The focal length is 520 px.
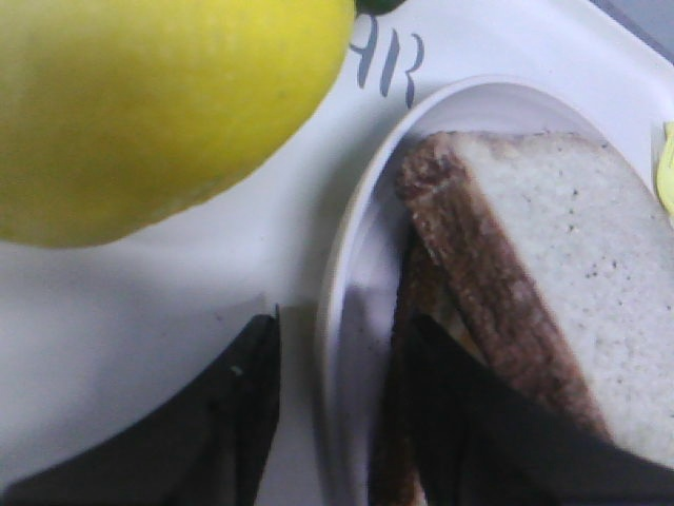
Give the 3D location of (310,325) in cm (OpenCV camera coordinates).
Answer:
(-0.8, 2.6, 14.1)

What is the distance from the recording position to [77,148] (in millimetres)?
70

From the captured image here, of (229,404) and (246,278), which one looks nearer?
(229,404)

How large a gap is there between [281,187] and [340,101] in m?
0.039

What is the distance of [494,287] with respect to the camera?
119 mm

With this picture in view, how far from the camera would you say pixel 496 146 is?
0.136 m

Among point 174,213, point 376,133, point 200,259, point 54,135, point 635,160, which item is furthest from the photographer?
point 635,160

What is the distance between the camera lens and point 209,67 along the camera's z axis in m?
0.073

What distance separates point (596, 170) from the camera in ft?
0.540

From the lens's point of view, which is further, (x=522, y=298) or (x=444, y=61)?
(x=444, y=61)

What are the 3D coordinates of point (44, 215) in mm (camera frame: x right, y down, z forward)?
(-44, -2, 79)

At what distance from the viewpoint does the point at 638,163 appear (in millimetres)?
289

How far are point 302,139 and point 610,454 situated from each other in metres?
0.112

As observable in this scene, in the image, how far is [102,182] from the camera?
7.5cm

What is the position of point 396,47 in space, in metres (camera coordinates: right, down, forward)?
(0.021, -0.064, 0.184)

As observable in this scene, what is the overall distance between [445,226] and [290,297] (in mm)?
46

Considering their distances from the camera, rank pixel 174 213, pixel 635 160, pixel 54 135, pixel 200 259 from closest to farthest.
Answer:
1. pixel 54 135
2. pixel 174 213
3. pixel 200 259
4. pixel 635 160

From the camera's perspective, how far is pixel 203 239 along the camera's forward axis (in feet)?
0.416

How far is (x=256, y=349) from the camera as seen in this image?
0.328ft

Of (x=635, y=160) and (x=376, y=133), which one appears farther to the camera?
(x=635, y=160)

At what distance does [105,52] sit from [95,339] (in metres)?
0.065

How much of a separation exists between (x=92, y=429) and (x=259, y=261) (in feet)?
0.172

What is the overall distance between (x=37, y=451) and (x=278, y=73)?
84mm
